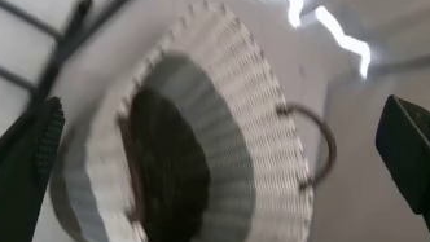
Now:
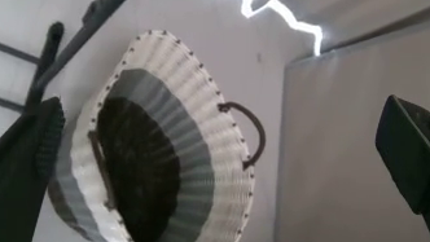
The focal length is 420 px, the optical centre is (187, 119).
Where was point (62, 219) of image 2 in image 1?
[63, 226]
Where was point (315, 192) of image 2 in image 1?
[354, 229]
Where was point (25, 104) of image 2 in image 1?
[36, 84]
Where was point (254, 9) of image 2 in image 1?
[301, 17]
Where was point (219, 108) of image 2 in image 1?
[277, 110]
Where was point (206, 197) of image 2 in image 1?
[242, 221]
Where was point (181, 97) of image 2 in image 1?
[228, 94]
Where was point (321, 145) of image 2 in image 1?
[366, 176]
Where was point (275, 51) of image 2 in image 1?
[318, 66]
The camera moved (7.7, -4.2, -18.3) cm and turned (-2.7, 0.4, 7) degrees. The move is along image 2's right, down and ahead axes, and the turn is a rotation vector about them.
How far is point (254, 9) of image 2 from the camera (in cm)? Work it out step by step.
In image 1: (301, 17)
Lens distortion: small
Without the rotation = (301, 17) rotated by (2.7, -0.4, -7) degrees = (285, -17)
Parallax in x = 285 - 254 = 31 px
Pixels from centre = 285 - 187 = 98 px
Depth = (focal length * move right - pixels from centre * move ahead) / parallax = (420 * 7.7 - 98 * (-18.3)) / 31 = (3234 - (-1793.4)) / 31 = 5027.4 / 31 = 162.2 cm
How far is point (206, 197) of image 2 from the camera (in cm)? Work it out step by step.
In image 1: (242, 221)
Lens distortion: small
Without the rotation = (242, 221) rotated by (2.7, -0.4, -7) degrees = (249, 193)
Parallax in x = 249 - 206 = 43 px
Pixels from centre = 249 - 187 = 62 px
Depth = (focal length * move right - pixels from centre * move ahead) / parallax = (420 * 7.7 - 62 * (-18.3)) / 43 = (3234 - (-1134.6)) / 43 = 4368.6 / 43 = 101.6 cm
